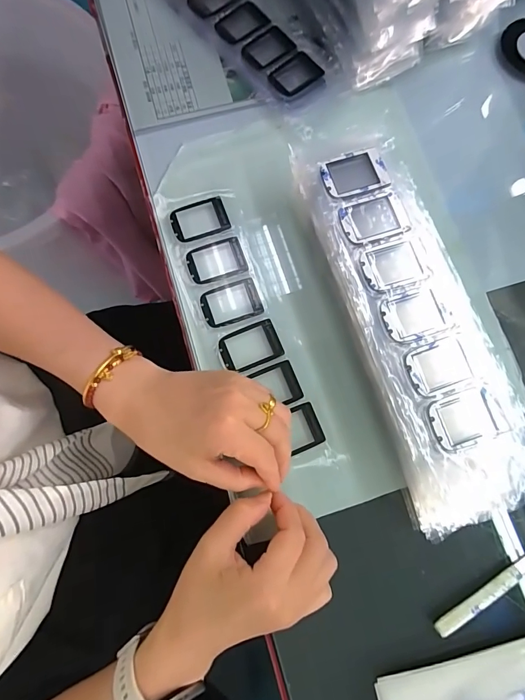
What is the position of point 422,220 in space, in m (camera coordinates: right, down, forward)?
(0.128, -0.104, 0.301)

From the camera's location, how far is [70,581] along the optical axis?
1.389 ft

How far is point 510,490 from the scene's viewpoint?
10.56 inches

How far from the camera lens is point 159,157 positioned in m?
0.38

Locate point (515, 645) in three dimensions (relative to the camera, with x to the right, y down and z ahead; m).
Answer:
(0.189, 0.217, 0.287)

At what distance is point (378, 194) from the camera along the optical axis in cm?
30.4

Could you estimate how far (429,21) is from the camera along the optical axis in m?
0.35

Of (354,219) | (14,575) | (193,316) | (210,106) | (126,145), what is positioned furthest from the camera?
(126,145)

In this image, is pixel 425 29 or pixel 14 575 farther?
pixel 425 29

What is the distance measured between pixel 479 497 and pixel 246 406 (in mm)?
175

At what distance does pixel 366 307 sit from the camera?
28.8 cm

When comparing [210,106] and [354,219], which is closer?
[354,219]

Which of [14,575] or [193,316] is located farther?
[193,316]

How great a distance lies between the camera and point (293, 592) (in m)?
0.26

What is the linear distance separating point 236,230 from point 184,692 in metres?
0.35

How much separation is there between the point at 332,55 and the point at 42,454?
17.61 inches

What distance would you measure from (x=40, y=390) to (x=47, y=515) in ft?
0.46

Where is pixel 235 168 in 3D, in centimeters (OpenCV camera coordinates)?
(-2.4, -17.6, 37.3)

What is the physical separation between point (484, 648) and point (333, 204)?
0.36 metres

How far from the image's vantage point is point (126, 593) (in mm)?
436

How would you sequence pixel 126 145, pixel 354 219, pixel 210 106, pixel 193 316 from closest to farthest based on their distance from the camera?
pixel 354 219, pixel 193 316, pixel 210 106, pixel 126 145

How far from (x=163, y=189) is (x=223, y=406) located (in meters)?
0.23

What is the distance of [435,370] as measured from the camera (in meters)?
0.28
